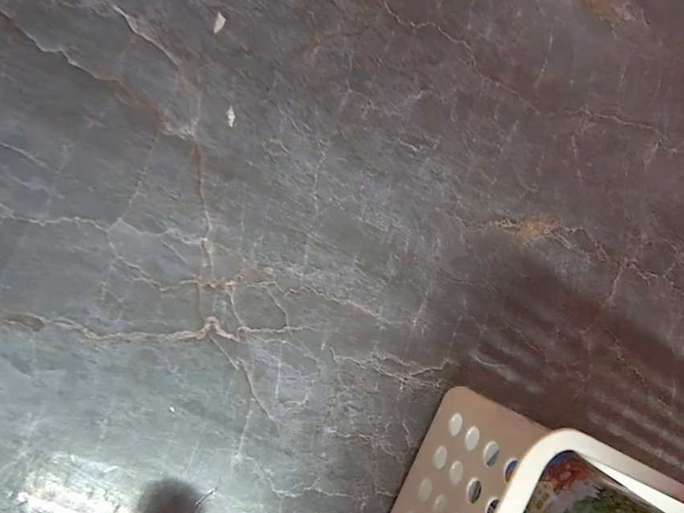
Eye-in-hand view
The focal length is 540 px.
Q: Checking: how far is the point at (419, 375) from my camera right now? Report lengths in mm.
A: approximately 245 millimetres
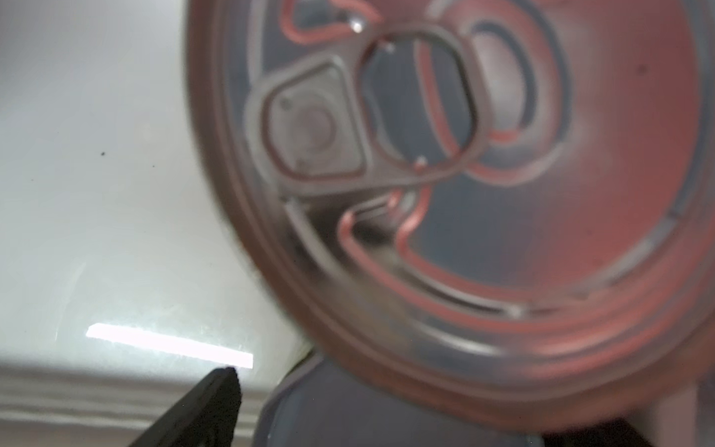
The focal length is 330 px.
Q: Checking: how far is the point at (307, 380) from my camera right now? Report lengths in mm.
A: approximately 88 millimetres
